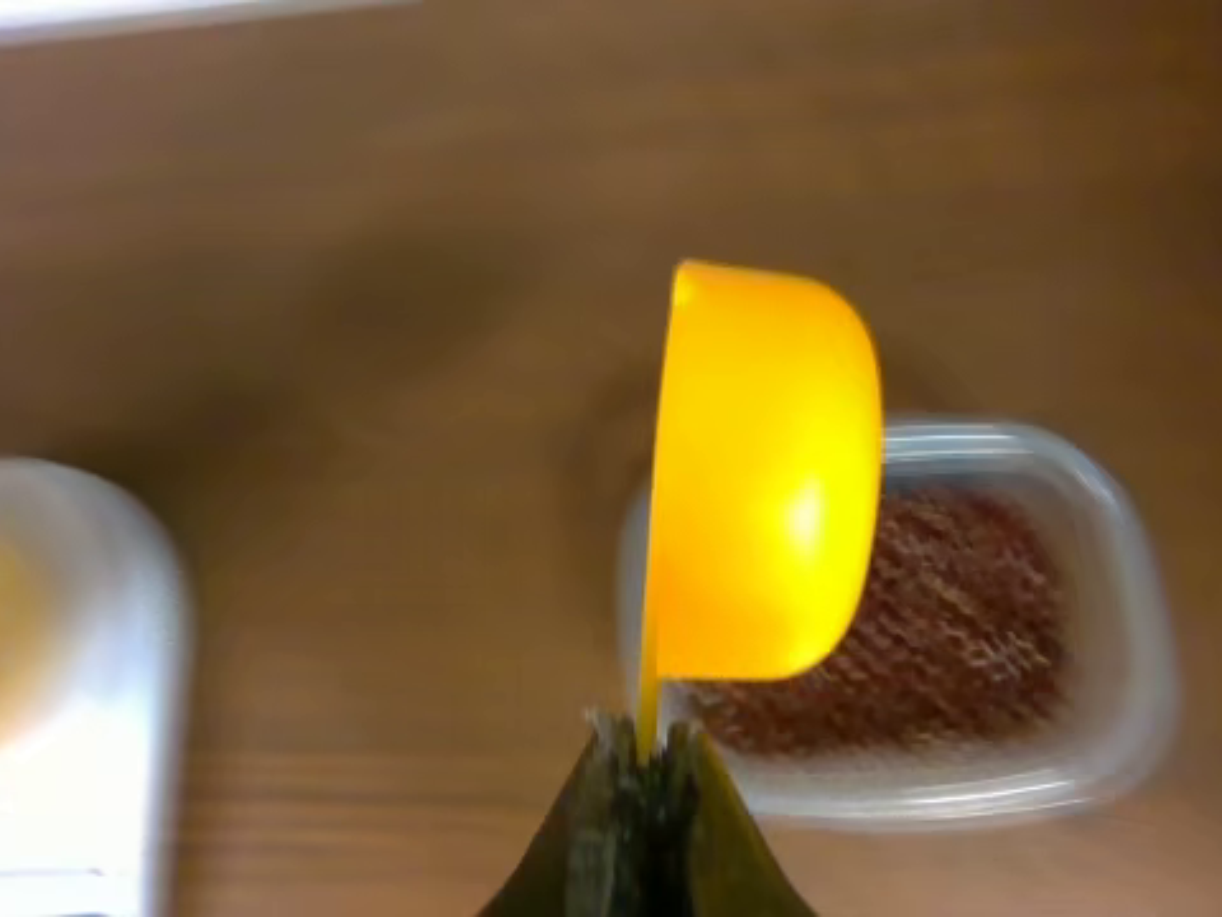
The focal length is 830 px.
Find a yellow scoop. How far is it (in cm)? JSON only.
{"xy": [765, 480], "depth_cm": 10.1}
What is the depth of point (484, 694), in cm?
33.4
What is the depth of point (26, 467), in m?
0.339
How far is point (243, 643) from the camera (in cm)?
34.8
